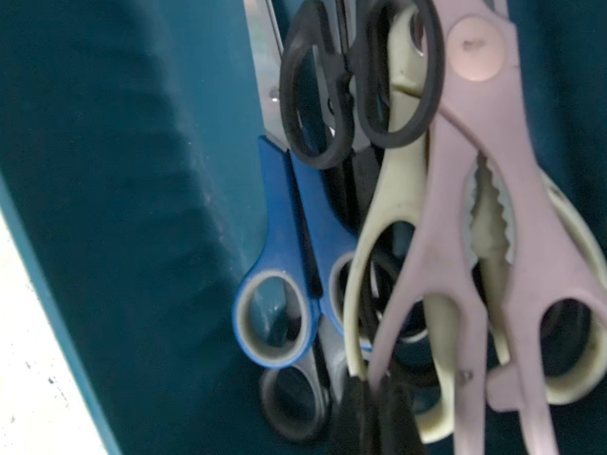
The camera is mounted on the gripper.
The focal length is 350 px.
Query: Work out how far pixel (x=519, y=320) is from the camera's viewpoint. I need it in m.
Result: 0.080 m
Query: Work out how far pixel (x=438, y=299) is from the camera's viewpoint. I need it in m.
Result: 0.091 m
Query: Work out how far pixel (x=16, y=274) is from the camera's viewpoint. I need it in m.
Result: 0.226 m
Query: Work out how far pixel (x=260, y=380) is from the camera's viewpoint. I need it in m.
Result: 0.155 m
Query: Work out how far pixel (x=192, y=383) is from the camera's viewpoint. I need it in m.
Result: 0.146 m
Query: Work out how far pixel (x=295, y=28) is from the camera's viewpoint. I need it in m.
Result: 0.113 m
